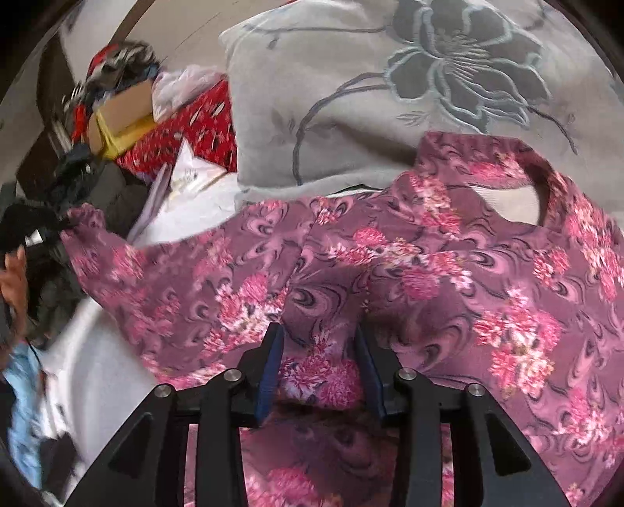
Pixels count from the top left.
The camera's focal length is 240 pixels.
**How far is point (513, 263) from where the picture was taken, in centimeters?**
10.6 centimetres.

**Need depth of point (196, 94) from the camera. (Unit: centimeters)**
38.7 centimetres.

**Where along the depth axis is point (302, 64), counting from the camera, in centimeters?**
17.8 centimetres.

**Given point (291, 380) and point (343, 208), return the one farther from the camera.**
Point (343, 208).

